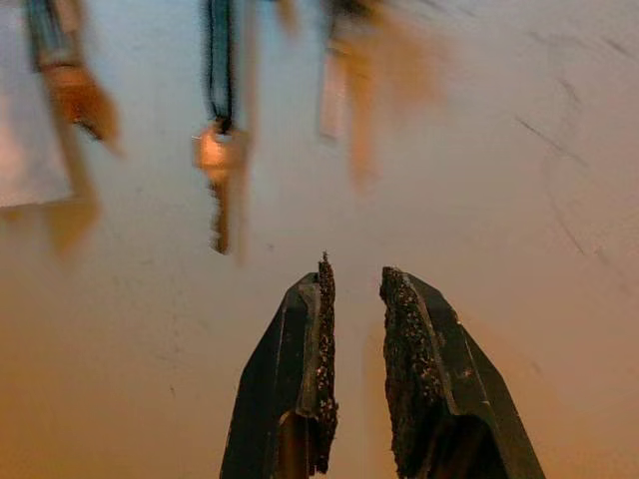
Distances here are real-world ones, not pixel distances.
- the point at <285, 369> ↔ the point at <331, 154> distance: 82 mm
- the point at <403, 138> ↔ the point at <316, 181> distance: 34 mm
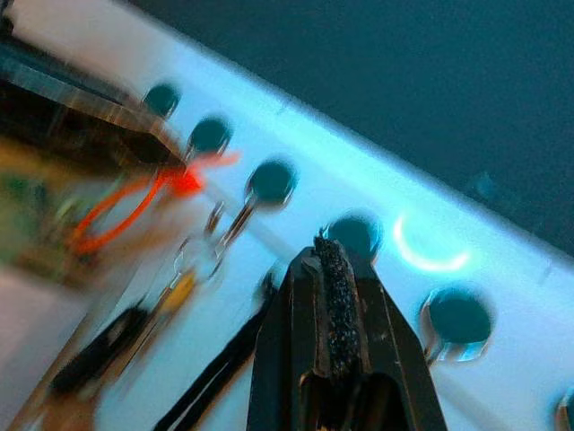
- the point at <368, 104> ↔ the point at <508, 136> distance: 62 mm
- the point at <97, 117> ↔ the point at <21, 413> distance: 136 mm
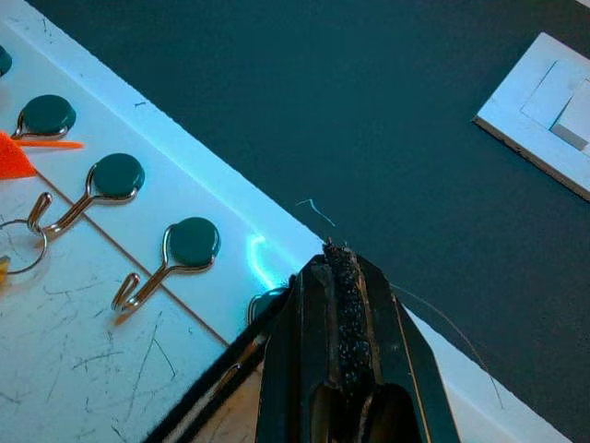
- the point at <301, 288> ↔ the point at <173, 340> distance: 83 mm
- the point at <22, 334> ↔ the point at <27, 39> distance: 147 mm
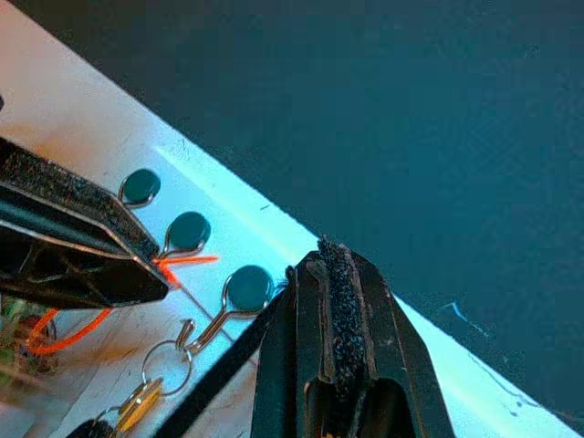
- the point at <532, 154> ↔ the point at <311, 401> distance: 170 mm
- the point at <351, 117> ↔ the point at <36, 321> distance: 187 mm
